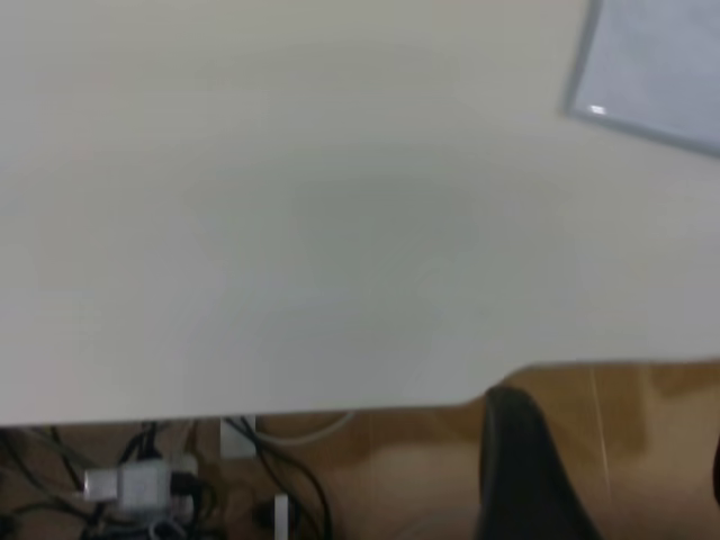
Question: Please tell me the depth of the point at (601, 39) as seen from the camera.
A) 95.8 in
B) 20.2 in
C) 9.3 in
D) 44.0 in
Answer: B

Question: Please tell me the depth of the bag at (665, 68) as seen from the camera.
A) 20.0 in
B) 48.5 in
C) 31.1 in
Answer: A

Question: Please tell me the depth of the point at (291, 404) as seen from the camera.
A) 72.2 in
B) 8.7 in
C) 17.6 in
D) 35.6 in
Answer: C

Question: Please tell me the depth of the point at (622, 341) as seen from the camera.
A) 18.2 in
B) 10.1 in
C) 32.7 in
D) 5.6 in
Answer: A

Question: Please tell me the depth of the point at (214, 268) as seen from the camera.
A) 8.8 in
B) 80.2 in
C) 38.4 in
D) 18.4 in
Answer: D

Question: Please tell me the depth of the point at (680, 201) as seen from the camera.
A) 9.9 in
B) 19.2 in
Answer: B

